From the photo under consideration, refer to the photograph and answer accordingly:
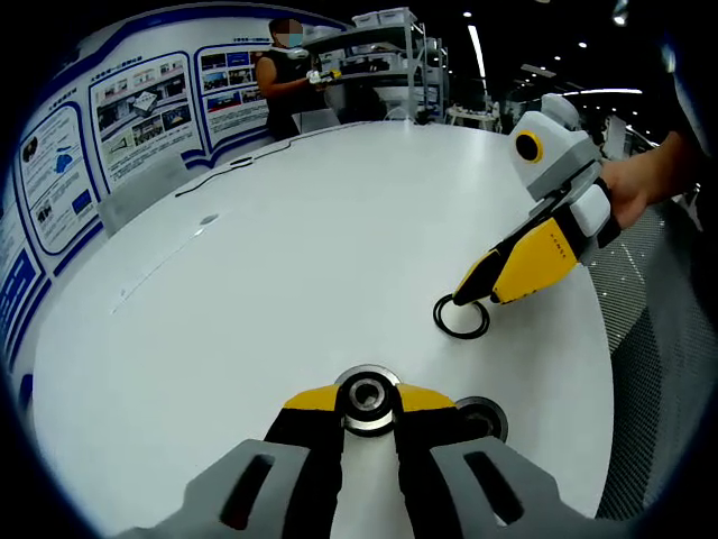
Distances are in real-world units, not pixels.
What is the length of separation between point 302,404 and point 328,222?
255 millimetres

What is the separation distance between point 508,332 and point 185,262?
0.393 metres

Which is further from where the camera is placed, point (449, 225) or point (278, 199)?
point (278, 199)

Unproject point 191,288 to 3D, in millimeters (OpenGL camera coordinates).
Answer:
(-206, -15, -227)

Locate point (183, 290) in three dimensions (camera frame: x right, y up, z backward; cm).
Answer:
(-21.9, -1.8, -22.6)

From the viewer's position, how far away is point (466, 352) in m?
0.155

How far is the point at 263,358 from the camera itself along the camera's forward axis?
161mm

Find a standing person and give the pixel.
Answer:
[279,66]

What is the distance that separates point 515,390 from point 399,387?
0.304ft

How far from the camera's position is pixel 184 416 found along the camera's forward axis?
0.387 ft

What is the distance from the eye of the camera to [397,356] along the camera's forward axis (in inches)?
6.23

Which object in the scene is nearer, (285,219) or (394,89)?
(285,219)

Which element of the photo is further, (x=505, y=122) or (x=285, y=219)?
(x=505, y=122)

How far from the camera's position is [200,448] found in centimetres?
10.1

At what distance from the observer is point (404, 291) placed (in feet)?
0.671

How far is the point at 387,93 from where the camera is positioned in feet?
9.322

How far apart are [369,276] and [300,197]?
24.3 cm

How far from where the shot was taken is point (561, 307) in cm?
17.1
